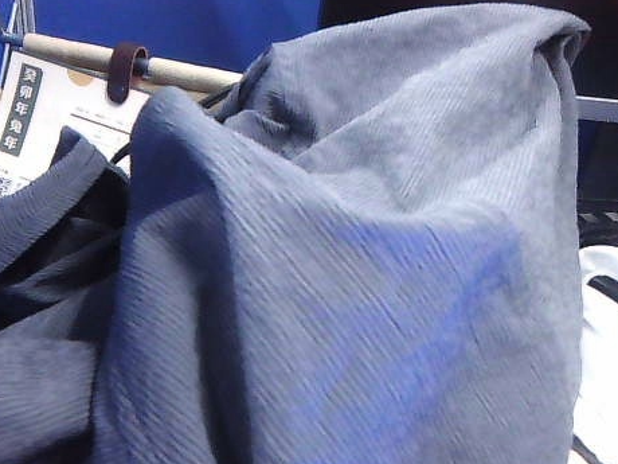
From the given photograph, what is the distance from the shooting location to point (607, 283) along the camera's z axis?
29.7 cm

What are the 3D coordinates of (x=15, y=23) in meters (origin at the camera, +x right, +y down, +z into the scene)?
(-0.243, -0.172, 0.507)

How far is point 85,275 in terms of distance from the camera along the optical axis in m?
0.236

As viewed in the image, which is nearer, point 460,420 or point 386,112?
point 460,420

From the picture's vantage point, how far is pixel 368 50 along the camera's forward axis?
253 mm

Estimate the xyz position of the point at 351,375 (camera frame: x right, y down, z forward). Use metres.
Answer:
(0.010, 0.033, 0.141)

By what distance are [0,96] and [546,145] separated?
35.0 cm

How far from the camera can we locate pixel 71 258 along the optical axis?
0.764 ft

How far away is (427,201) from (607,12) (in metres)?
0.321

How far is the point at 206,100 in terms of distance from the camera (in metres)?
0.371

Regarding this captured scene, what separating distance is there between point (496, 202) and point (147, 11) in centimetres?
44.4

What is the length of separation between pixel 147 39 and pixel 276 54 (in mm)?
337

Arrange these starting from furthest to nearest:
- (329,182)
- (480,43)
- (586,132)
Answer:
(586,132), (480,43), (329,182)

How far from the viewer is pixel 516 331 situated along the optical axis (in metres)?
0.168

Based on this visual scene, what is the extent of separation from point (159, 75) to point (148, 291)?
10.50 inches

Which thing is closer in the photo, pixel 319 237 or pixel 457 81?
pixel 319 237

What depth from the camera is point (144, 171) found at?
183mm

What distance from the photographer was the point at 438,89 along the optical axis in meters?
0.224

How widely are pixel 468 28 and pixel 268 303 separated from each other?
0.168 m

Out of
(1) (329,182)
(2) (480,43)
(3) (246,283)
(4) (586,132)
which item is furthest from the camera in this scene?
(4) (586,132)

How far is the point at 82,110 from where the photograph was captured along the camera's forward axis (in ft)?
1.307

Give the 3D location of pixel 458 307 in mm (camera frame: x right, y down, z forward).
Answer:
(37, 19, 153)

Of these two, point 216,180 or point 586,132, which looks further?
point 586,132
